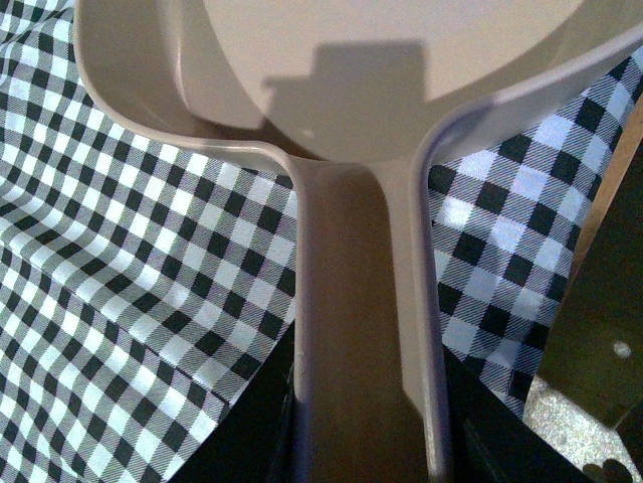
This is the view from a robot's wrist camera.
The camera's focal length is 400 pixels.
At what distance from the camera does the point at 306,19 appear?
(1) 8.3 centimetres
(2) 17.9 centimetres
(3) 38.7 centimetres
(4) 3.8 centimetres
(2)
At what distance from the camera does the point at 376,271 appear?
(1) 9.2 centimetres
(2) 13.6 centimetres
(1)
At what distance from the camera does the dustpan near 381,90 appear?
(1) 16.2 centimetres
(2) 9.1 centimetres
(1)
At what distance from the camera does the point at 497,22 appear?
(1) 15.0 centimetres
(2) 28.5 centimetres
(1)
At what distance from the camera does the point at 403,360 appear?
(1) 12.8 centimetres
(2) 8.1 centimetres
(2)
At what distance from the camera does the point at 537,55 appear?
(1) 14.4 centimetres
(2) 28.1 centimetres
(1)
